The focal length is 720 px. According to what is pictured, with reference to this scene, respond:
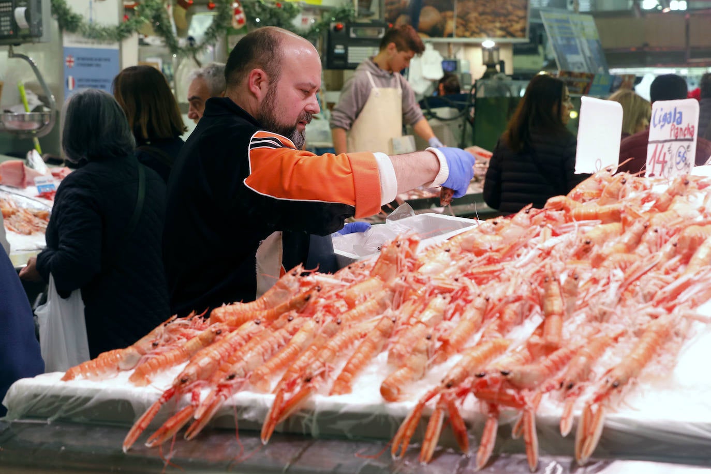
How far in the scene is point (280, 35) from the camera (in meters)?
2.15

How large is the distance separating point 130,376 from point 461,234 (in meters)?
0.94

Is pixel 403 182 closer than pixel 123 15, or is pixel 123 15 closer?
pixel 403 182

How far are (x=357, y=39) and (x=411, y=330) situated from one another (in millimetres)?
6109

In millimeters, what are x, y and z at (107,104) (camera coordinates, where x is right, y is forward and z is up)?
(-1068, 3088, 572)

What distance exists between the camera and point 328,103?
7801 millimetres

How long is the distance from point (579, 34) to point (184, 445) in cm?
548

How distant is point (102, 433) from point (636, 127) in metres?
4.10

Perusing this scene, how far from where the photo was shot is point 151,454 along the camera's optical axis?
1202mm

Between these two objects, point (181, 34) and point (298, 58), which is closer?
point (298, 58)

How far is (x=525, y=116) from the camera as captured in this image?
4.23 meters

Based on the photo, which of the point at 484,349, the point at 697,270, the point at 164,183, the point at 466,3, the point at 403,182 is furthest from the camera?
the point at 466,3

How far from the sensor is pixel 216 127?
204cm

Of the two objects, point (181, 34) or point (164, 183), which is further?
point (181, 34)

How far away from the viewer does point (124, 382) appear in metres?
1.38

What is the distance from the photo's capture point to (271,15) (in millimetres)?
6953

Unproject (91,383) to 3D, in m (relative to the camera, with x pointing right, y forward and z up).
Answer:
(-0.51, 1.37, -0.28)

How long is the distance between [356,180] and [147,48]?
553cm

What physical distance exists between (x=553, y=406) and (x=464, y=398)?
0.46 ft

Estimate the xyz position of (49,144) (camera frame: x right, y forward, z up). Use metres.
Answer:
(-2.73, 6.39, 0.82)

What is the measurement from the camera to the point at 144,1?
639cm

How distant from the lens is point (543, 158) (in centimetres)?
418

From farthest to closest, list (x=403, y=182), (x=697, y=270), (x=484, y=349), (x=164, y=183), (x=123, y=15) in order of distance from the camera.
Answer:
(x=123, y=15)
(x=164, y=183)
(x=403, y=182)
(x=697, y=270)
(x=484, y=349)
